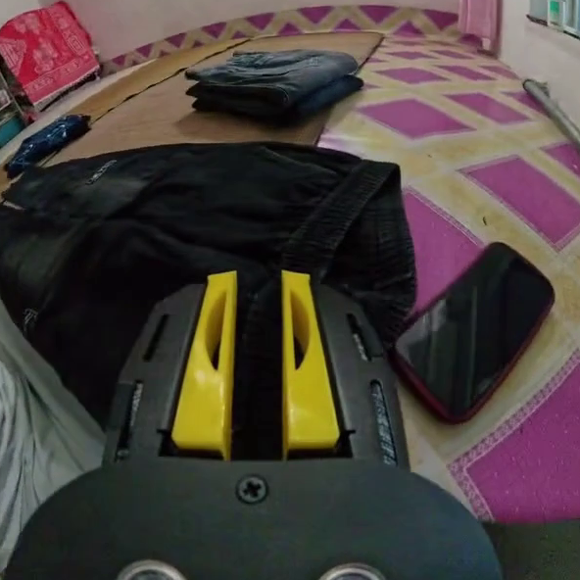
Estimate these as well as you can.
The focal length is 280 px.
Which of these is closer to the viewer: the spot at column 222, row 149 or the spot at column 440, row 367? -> The spot at column 440, row 367.
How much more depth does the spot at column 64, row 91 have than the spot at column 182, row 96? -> 97.1 cm.
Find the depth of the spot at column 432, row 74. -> 64.8 cm.
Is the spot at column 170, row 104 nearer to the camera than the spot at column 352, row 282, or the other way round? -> The spot at column 352, row 282.
